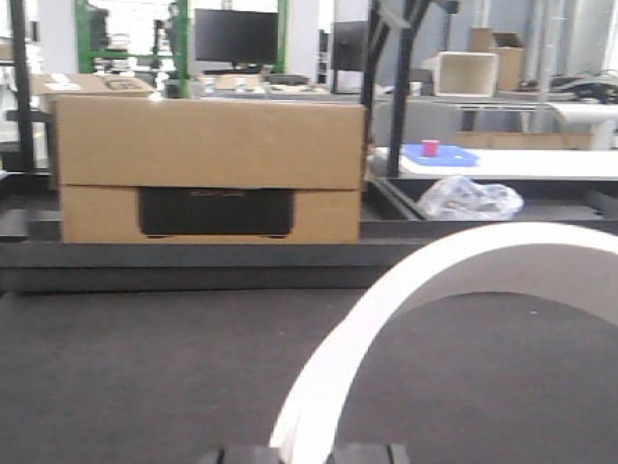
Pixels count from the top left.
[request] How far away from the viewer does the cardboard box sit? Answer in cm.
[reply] 104.1
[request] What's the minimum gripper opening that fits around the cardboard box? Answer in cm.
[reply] 21.2
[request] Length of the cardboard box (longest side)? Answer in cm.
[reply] 45.6
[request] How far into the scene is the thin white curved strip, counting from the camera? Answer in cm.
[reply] 16.6
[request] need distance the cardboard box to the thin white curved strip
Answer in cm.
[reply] 91.2
